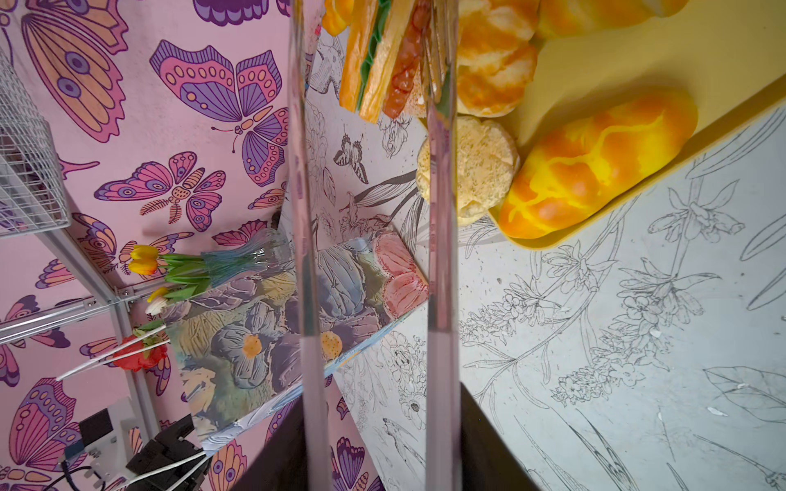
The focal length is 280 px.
Input: If I rotate the picture 90 degrees clockwise, is the gripper above or below the round bun at (489, 162)?
Output: Above.
Input: Suppose you trimmed away the right half of the picture. Would most of the yellow tray at (686, 62) remain?
Output: No.
